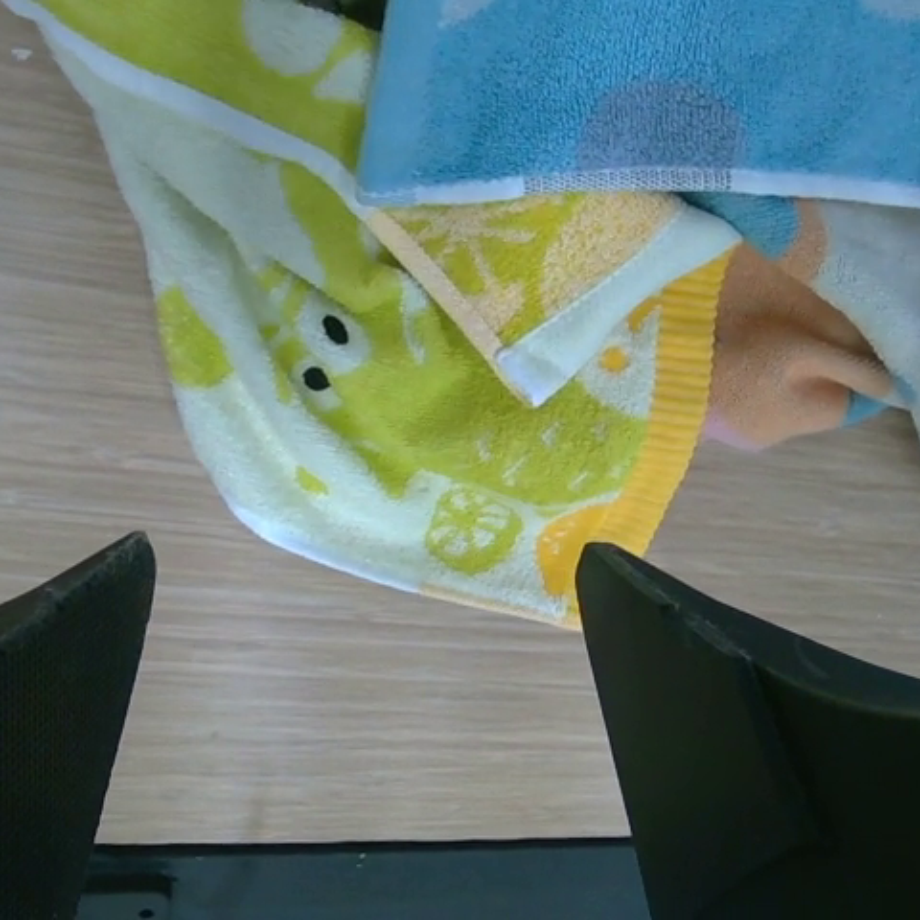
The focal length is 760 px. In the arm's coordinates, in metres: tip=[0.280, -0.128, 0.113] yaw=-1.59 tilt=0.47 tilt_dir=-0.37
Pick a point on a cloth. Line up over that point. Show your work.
Cloth: pixel (355, 430)
Spot straight below the gripper: (325, 407)
Gap right in the picture: about 0.009 m
Gap up in the picture: about -0.008 m
Picture right, in the arm's axes = (cos(yaw), sin(yaw)) = (cos(-1.59), sin(-1.59)) = (-0.019, -1.000)
Picture up, in the arm's axes = (-sin(yaw), cos(yaw)) = (1.000, -0.019)
Move = gap right * picture right + gap up * picture up = 0.009 * (-0.019, -1.000) + (-0.008) * (1.000, -0.019) = (-0.008, -0.009) m
New position = tip + move = (0.280, -0.128) + (-0.008, -0.009) = (0.272, -0.137) m
Distance to move = sqrt((-0.008)^2 + (-0.009)^2) = 0.012 m
Lined up before moving (within 0.02 m)? 0.012 < 0.02, so yes
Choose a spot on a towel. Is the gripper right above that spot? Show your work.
Towel: pixel (767, 114)
Spot straight below the gripper: (325, 407)
Gap right in the picture: about 0.117 m
Gap up in the picture: about 0.081 m
Picture right, in the arm's axes = (cos(yaw), sin(yaw)) = (cos(-1.59), sin(-1.59)) = (-0.019, -1.000)
Picture up, in the arm's axes = (-sin(yaw), cos(yaw)) = (1.000, -0.019)
Move = gap right * picture right + gap up * picture up = 0.117 * (-0.019, -1.000) + 0.081 * (1.000, -0.019) = (0.079, -0.119) m
New position = tip + move = (0.280, -0.128) + (0.079, -0.119) = (0.359, -0.247) m
Distance to move = sqrt(0.079^2 + (-0.119)^2) = 0.143 m
Lined up (within 0.02 m)? 0.143 >= 0.02, so no
